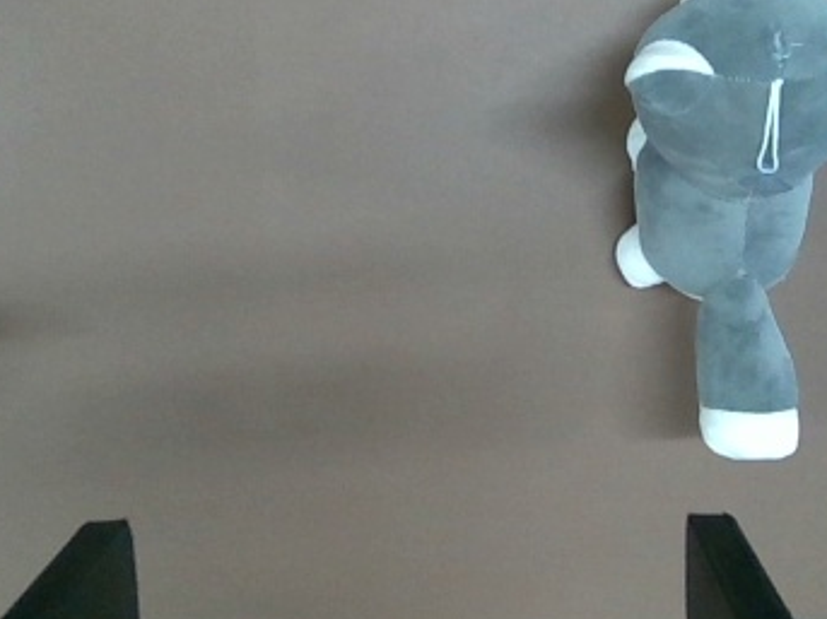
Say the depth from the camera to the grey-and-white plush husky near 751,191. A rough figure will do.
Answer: 48 centimetres
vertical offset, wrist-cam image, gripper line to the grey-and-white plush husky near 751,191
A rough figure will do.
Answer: up 2 centimetres
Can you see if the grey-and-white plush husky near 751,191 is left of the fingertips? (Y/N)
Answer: N
